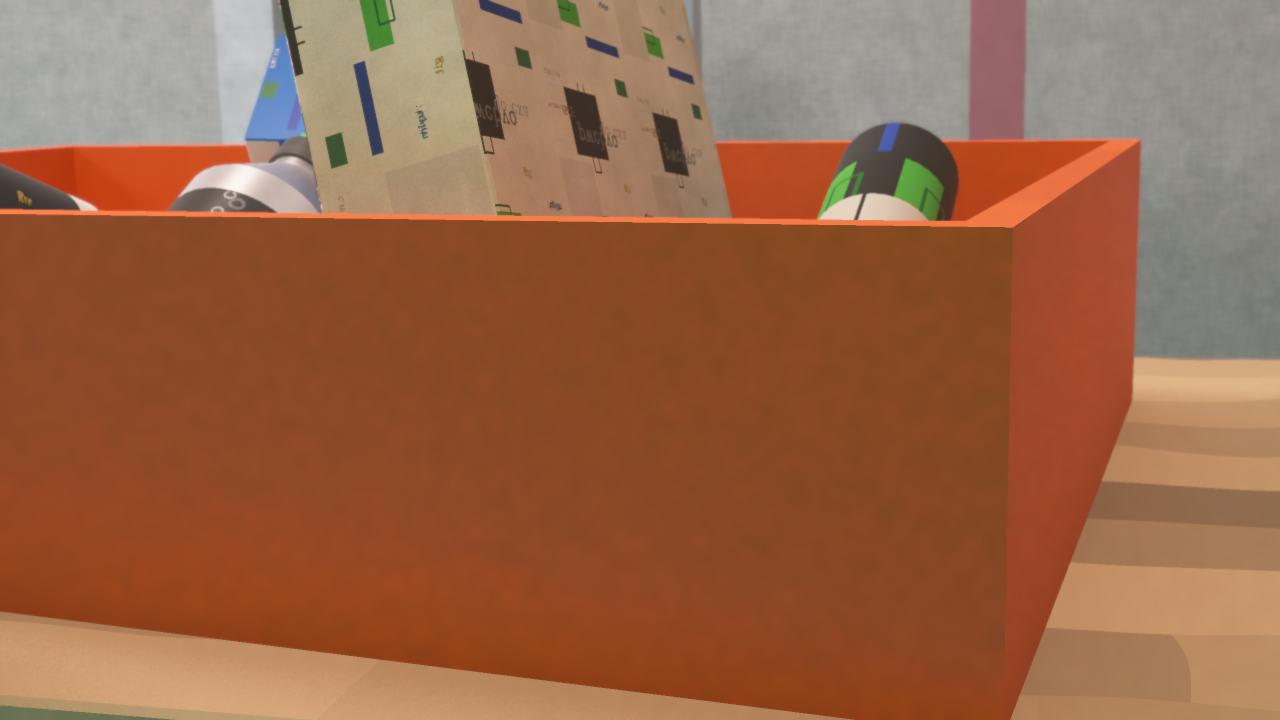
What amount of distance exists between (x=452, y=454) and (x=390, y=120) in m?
0.12

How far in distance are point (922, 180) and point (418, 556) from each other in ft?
1.02

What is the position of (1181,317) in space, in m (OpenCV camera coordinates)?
(1.272, -0.100, 3.741)

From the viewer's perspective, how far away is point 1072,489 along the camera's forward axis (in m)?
0.50

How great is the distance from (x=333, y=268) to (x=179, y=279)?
0.161 feet

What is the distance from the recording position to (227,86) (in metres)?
2.67

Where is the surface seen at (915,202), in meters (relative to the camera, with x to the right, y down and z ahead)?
(0.109, -0.062, 0.628)

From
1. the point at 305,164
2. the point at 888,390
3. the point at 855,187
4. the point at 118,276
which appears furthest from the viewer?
the point at 305,164

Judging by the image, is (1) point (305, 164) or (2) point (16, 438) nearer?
(2) point (16, 438)

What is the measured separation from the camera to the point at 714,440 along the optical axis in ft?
1.27

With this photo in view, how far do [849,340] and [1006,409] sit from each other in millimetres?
39

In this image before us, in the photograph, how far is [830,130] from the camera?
3784 millimetres

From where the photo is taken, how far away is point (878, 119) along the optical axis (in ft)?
12.35

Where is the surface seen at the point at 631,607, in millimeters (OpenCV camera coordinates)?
(-2, 63, 402)

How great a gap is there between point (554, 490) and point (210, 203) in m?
0.29

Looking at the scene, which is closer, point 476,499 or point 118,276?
point 476,499

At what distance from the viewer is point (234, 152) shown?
878mm

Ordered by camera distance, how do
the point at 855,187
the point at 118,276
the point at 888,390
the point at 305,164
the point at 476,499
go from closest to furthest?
the point at 888,390, the point at 476,499, the point at 118,276, the point at 855,187, the point at 305,164

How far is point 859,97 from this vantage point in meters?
3.76

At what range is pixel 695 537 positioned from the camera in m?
0.39

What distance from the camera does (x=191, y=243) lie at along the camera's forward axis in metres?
0.43

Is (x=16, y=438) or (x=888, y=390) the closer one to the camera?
(x=888, y=390)

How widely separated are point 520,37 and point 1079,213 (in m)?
0.18
